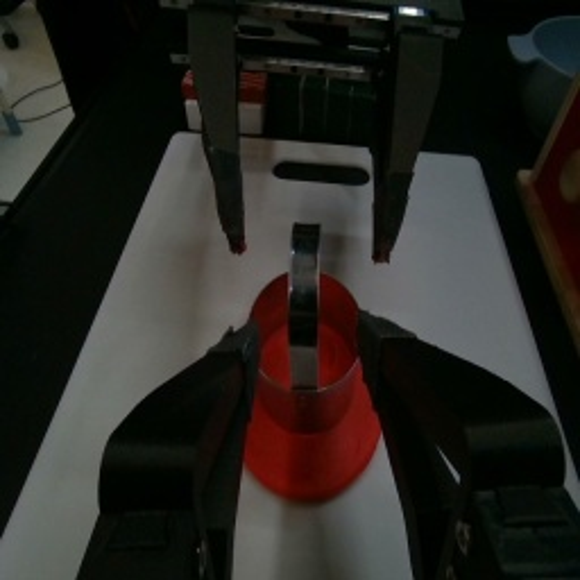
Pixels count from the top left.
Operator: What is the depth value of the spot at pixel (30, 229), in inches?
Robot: Its depth is about 10.4in.
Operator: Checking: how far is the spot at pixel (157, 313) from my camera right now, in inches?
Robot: Looks like 8.8in.
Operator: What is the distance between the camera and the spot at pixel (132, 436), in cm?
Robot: Depth: 7.4cm.
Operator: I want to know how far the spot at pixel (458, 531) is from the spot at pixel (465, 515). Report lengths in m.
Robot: Around 0.005m.
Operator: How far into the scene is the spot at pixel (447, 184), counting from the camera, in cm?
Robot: Somewhere near 28.8cm.
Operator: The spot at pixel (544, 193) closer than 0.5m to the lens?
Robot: Yes.
